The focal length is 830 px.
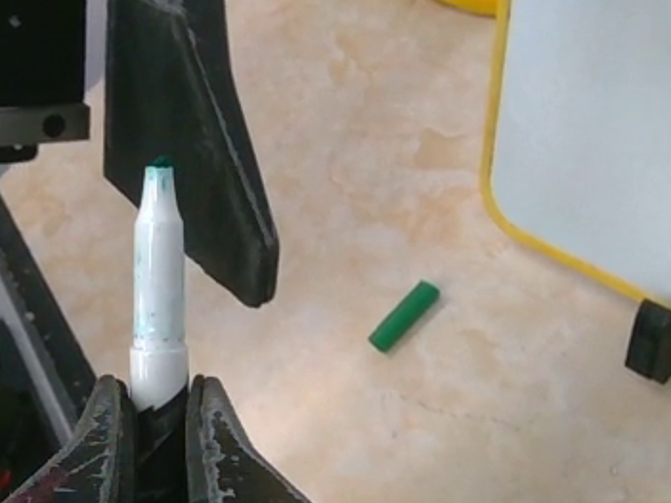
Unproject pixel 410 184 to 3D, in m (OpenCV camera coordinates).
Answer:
(0.040, -0.037, 0.482)

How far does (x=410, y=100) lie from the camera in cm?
51.9

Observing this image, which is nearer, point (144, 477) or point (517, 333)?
point (144, 477)

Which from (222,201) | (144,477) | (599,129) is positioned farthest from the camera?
(599,129)

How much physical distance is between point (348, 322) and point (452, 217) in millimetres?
78

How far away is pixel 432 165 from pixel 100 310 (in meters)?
0.23

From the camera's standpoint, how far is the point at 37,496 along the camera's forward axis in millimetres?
86

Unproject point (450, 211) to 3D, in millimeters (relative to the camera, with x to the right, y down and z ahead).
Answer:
(59, -21, 460)

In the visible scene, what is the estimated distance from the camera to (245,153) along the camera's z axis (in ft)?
0.50

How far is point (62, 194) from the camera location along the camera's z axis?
63.2 cm

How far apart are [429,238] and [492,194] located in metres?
0.06

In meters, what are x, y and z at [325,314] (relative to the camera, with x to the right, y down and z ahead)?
(-0.007, 0.035, 0.459)

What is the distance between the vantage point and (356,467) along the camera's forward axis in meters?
0.40

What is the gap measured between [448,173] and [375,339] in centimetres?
10.7

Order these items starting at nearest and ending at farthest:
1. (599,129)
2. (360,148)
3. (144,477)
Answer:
(144,477), (599,129), (360,148)

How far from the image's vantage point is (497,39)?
14.96 inches

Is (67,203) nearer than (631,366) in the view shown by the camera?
No

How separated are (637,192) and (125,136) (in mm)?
237

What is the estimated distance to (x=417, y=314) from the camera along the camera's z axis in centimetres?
43.0

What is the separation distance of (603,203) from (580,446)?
10.2cm

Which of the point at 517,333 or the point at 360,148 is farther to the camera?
the point at 360,148

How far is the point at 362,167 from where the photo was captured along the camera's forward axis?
19.89 inches

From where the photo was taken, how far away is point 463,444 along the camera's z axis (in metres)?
0.39
